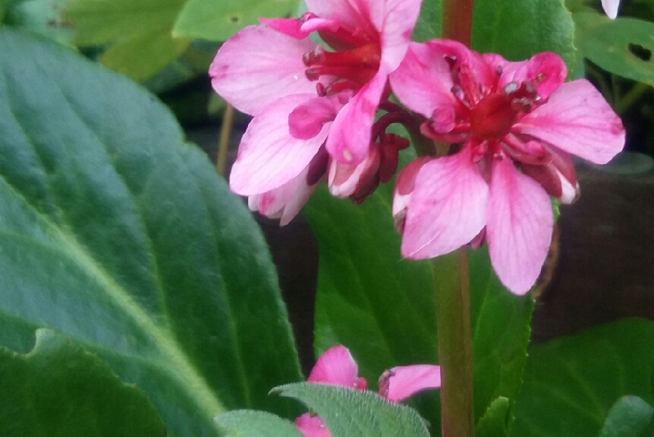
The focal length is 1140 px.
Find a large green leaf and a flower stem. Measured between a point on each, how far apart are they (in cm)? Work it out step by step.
Large green leaf: pixel (404, 301), depth ≈ 18.0 cm
Flower stem: pixel (454, 360), depth ≈ 13.6 cm
Difference across the image ≈ 0.6 cm
Depth difference = 18.0 − 13.6 = 4.4 cm
Straight-line distance = √(difference across the image² + depth difference²) = √(0.6² + 4.4²) = 4.4 cm
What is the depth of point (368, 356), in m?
0.182
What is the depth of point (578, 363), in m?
0.221
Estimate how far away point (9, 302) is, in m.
0.152
